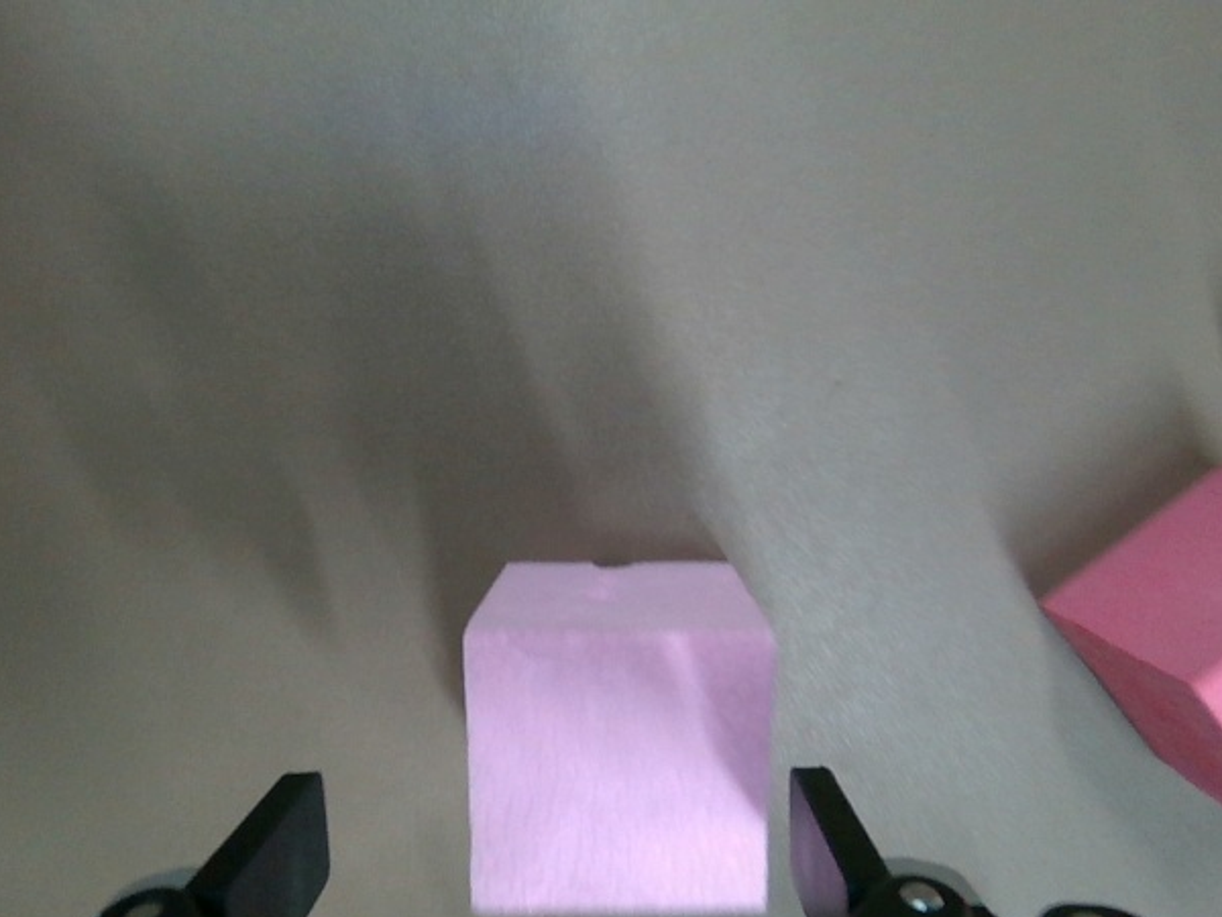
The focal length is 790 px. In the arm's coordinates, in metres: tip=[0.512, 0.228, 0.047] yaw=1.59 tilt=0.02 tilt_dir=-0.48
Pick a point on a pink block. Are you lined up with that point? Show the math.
Pink block: at (618, 681)
Where the gripper would land: (560, 779)
Offset right in the picture ~ 0.012 m
Offset up in the picture ~ 0.025 m
Picture right, in the arm's axes = (cos(yaw), sin(yaw)) = (cos(1.59), sin(1.59)) = (-0.019, 1.000)
Picture up, in the arm's axes = (-sin(yaw), cos(yaw)) = (-1.000, -0.019)
Move = offset right * picture right + offset up * picture up = 0.012 * (-0.019, 1.000) + 0.025 * (-1.000, -0.019) = (-0.025, 0.012) m
New position = tip + move = (0.512, 0.228) + (-0.025, 0.012) = (0.487, 0.240) m
Length of the move = sqrt((-0.025)**2 + 0.012**2) = 0.028 m
Lined up (within 0.02 m)? 0.028 >= 0.02, so no
